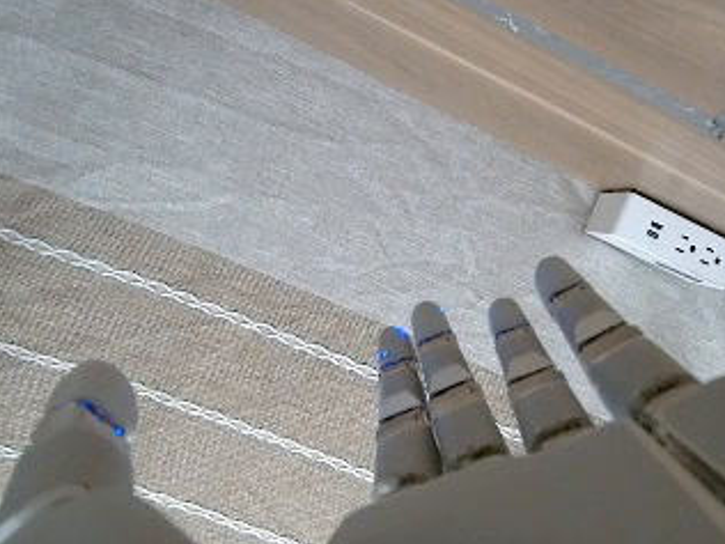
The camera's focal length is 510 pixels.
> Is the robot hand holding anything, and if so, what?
Nothing visible
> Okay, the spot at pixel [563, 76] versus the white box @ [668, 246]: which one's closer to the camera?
the spot at pixel [563, 76]
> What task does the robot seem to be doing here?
No clear task is visible; the open hand is just held above the fabric-covered surface.
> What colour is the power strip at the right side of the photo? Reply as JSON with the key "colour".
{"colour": "white"}
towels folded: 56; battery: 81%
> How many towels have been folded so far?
56 towels have been folded so far.
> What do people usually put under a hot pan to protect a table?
A trivet
